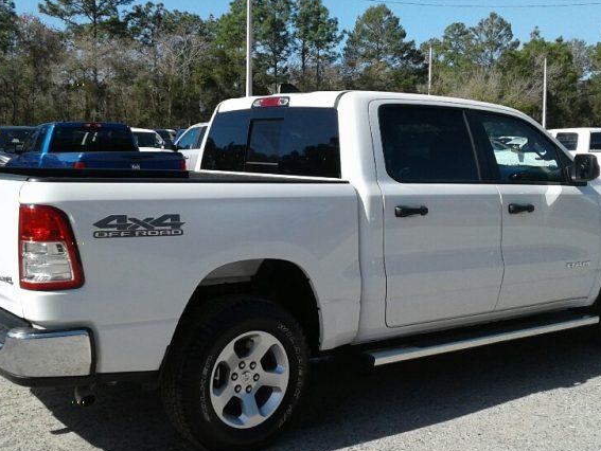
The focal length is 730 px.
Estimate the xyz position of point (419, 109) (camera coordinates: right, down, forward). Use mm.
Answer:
(788, -771, 4834)

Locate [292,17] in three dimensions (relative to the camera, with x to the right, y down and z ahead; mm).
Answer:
(-723, -17921, 62063)

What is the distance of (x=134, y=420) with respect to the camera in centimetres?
443

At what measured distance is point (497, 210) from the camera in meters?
4.94

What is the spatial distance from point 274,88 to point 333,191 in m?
53.8

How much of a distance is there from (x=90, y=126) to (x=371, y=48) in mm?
64288

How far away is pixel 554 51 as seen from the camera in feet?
256

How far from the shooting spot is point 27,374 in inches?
131

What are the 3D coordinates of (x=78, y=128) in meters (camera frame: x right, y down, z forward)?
(-4.24, -1.86, 13.83)

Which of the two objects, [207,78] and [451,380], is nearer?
[451,380]

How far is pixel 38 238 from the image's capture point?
3.28m

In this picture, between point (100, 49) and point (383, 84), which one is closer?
point (100, 49)

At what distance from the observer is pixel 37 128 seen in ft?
49.3

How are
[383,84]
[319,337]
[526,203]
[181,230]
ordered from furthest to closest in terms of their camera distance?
[383,84] > [526,203] > [319,337] > [181,230]

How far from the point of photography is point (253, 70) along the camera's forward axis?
59.3 metres

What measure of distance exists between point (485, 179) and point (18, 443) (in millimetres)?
3333

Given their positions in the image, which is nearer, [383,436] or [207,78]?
[383,436]

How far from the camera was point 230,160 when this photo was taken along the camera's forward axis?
5.45m

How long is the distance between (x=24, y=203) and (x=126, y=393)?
202 centimetres

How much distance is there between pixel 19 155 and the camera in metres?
14.7

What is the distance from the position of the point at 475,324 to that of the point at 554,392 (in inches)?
27.7

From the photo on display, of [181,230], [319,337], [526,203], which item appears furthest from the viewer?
[526,203]

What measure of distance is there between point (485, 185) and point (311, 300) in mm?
1536
